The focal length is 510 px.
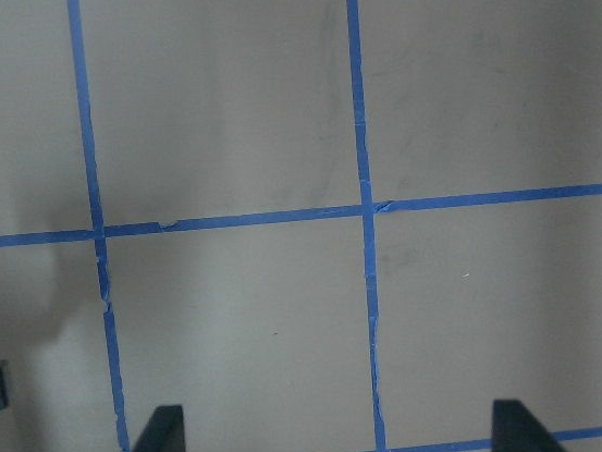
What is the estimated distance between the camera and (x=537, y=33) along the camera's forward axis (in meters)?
0.455

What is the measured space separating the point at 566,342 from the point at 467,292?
0.360 feet

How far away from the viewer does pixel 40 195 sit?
0.447m

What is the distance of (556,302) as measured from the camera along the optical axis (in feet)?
1.567

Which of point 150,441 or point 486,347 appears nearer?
point 150,441

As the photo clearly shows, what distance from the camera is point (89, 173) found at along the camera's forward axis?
44.8 centimetres

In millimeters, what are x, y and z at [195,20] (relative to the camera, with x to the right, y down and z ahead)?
(-92, -179, 440)

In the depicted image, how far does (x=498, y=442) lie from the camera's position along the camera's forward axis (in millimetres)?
141

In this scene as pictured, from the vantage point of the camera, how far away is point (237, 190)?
45.5cm

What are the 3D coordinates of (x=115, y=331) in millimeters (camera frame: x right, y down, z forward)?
(-170, 97, 460)

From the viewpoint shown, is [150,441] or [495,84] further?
[495,84]

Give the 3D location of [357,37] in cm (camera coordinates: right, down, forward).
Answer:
(5.0, -16.6, 44.8)

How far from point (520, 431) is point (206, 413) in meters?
0.393

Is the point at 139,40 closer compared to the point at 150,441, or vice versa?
the point at 150,441

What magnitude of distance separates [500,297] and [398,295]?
96 millimetres

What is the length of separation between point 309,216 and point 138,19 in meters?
0.227

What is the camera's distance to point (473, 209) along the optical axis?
46.6 centimetres

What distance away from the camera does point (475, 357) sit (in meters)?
0.479

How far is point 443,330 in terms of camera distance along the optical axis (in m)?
0.475

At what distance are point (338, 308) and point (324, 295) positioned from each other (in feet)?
0.057

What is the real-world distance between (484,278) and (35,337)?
0.418m
